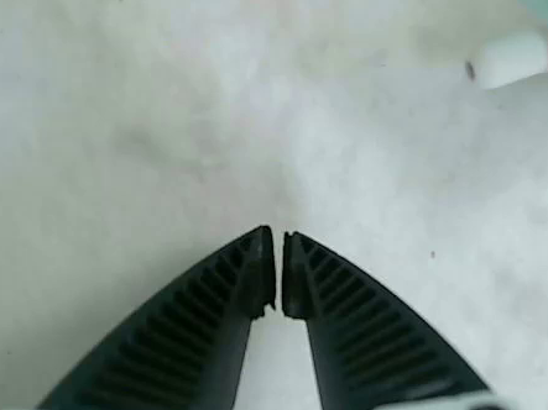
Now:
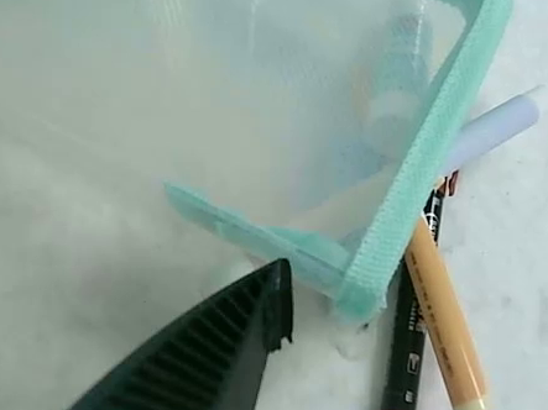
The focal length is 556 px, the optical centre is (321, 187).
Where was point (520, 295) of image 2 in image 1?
out of view
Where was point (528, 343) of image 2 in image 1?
out of view
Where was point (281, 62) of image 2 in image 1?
out of view
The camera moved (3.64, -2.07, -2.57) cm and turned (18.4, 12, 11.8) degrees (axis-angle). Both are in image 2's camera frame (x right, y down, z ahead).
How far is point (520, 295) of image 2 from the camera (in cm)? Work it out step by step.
Same point in image 1: out of view, so can't triangulate
Depth ≈ 20.6 cm
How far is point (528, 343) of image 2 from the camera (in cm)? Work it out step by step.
Same point in image 1: out of view, so can't triangulate
Depth ≈ 19.7 cm
